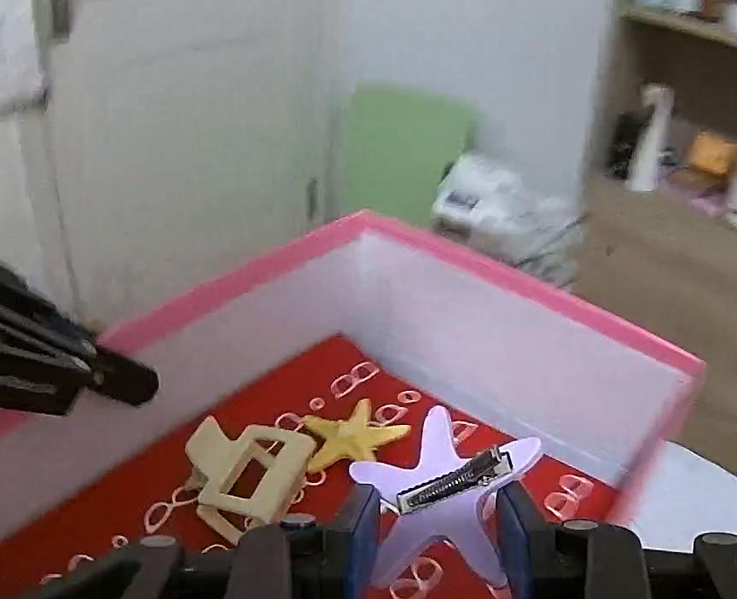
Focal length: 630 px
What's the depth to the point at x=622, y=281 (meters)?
1.026 meters.
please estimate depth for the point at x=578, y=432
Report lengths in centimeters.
31.6 centimeters.
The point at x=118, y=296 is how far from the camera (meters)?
1.378 meters.
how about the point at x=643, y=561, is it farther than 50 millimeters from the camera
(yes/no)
Yes.
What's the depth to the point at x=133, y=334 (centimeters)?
26.4 centimeters.
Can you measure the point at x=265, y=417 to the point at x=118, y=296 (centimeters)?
117.6 centimeters.
